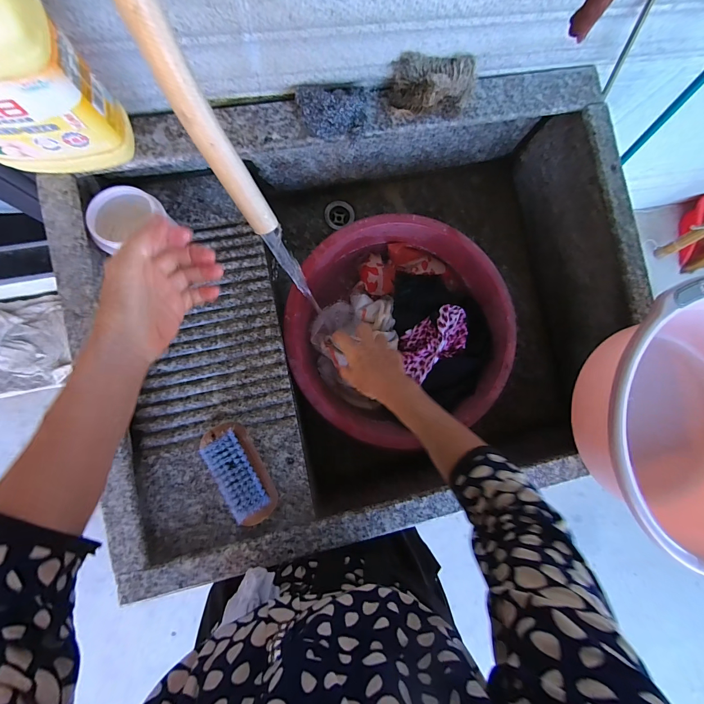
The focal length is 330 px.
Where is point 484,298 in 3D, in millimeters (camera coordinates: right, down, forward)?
(231, -94, 578)

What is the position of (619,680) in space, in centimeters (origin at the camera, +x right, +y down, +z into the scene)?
(14.2, 17.4, 17.6)

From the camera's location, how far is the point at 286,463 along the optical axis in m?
0.458

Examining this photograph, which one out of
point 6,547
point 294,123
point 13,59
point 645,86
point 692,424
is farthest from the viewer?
point 645,86

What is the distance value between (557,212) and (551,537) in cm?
56.2

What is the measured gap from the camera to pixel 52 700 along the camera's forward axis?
19.6 centimetres

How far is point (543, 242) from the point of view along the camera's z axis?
647mm

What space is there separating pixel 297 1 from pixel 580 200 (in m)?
0.494

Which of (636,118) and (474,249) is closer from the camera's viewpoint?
(474,249)

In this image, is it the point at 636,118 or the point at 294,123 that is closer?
the point at 294,123

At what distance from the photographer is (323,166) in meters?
0.589

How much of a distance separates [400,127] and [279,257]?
28.3 cm

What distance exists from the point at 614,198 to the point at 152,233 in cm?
60.1

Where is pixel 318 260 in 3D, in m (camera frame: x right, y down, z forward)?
(-0.054, -0.148, 0.535)

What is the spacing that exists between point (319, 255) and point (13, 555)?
1.506ft

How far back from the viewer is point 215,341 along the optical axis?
48.6 centimetres

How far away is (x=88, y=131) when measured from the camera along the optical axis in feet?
1.129

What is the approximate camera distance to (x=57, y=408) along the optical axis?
237 millimetres

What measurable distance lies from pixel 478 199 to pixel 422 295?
0.290 meters

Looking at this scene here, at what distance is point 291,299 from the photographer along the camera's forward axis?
51.6 cm

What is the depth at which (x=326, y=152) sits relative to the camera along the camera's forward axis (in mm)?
555

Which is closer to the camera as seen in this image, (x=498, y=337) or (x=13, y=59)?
(x=13, y=59)

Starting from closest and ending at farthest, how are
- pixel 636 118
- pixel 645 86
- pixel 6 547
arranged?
pixel 6 547
pixel 645 86
pixel 636 118
